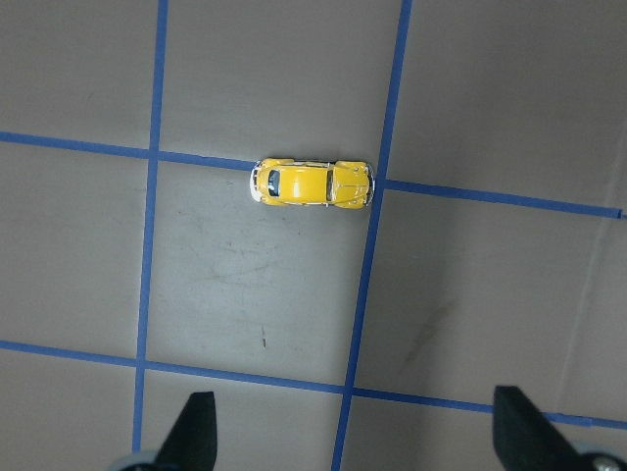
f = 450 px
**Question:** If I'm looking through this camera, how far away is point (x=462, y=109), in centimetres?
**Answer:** Roughly 45.9 cm from the viewpoint.

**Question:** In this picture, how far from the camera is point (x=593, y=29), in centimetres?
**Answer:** Around 44.1 cm.

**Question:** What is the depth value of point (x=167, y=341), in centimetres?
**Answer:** Approximately 51.6 cm.

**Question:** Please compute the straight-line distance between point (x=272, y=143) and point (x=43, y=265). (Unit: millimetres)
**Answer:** approx 289 mm

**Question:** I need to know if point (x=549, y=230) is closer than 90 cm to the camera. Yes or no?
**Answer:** Yes

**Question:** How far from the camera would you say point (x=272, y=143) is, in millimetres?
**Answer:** 472 mm.

